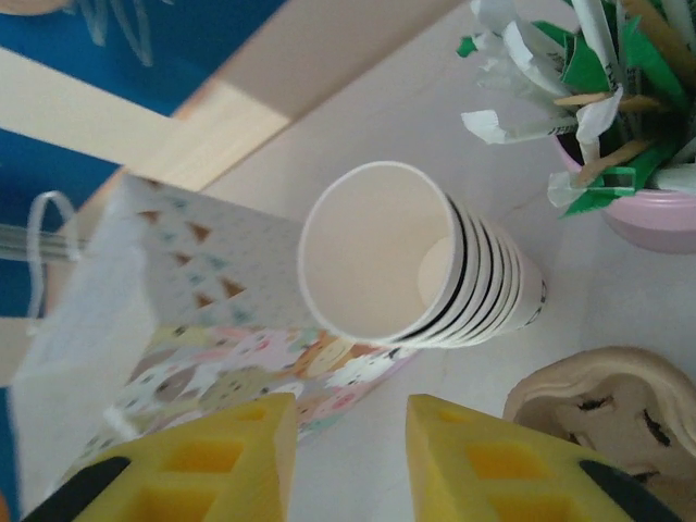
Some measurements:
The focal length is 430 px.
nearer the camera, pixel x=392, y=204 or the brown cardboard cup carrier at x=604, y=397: pixel x=392, y=204
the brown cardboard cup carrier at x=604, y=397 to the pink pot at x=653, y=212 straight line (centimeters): 13
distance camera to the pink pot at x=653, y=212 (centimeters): 21
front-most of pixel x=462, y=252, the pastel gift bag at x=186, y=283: pixel x=462, y=252
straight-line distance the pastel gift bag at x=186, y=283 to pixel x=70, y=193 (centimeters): 53
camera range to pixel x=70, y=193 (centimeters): 63
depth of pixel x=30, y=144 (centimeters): 52
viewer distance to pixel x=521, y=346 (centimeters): 35
